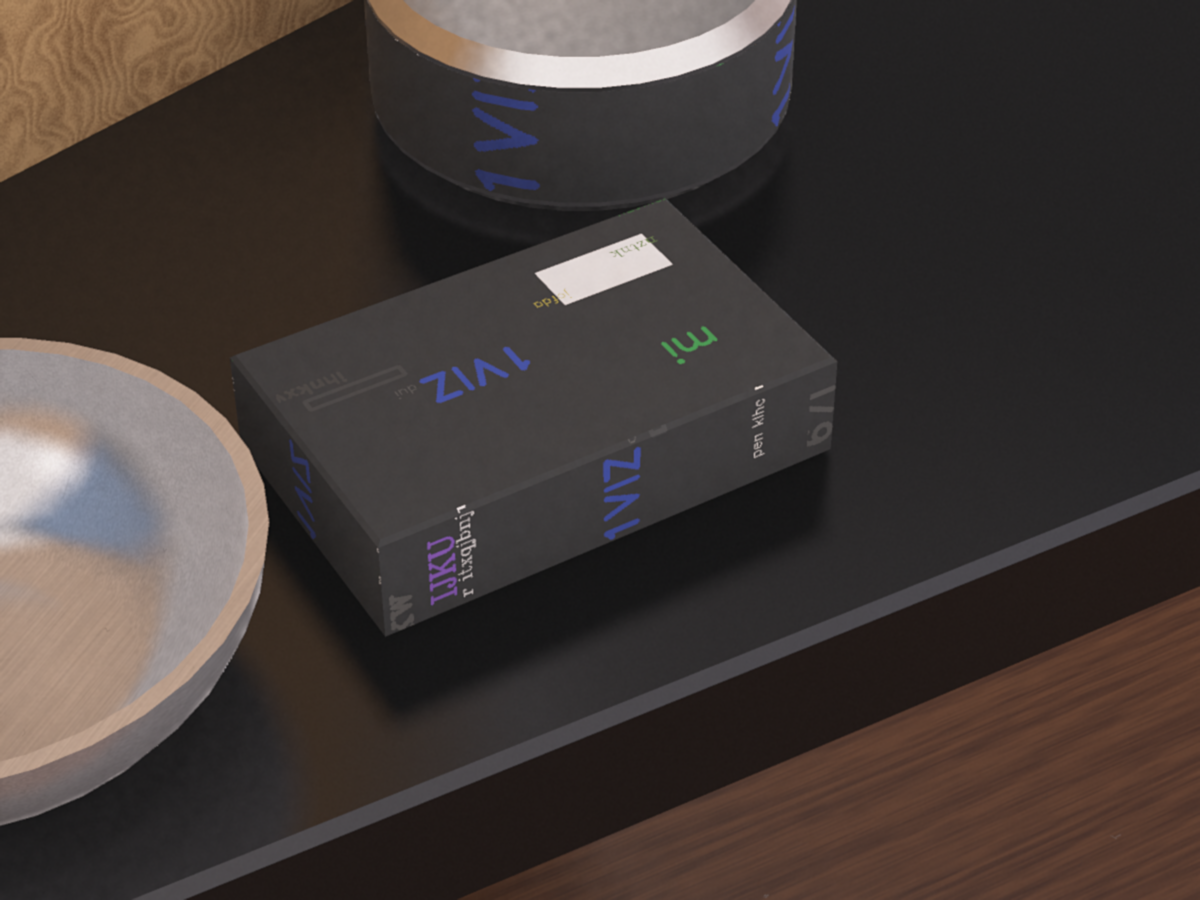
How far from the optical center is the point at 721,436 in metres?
0.426

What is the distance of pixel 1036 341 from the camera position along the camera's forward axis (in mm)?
467

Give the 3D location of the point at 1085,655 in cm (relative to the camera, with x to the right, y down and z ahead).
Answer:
(30.5, 12.9, 161.8)

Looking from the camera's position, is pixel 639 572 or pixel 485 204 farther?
pixel 485 204

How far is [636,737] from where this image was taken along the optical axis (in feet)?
1.329

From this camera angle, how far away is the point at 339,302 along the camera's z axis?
47.6 centimetres

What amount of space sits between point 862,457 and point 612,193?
0.263 ft

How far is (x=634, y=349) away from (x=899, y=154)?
0.104 metres

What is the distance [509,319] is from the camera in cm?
43.8

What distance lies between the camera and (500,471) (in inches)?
16.12

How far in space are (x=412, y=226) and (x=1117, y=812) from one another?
1.115 m

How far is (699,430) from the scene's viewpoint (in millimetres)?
422

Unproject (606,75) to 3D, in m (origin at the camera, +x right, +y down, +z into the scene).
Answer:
(0.001, -0.069, 0.473)

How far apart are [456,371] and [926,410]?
0.279 ft

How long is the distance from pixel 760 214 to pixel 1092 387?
76mm

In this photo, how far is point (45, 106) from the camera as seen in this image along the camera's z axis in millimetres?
503

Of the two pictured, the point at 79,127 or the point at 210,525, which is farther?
the point at 79,127

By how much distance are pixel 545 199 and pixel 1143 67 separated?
0.134m

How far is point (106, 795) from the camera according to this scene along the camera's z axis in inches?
15.25

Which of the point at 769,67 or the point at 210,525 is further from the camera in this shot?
the point at 769,67

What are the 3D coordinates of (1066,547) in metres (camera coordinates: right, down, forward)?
(0.078, 0.016, 0.432)
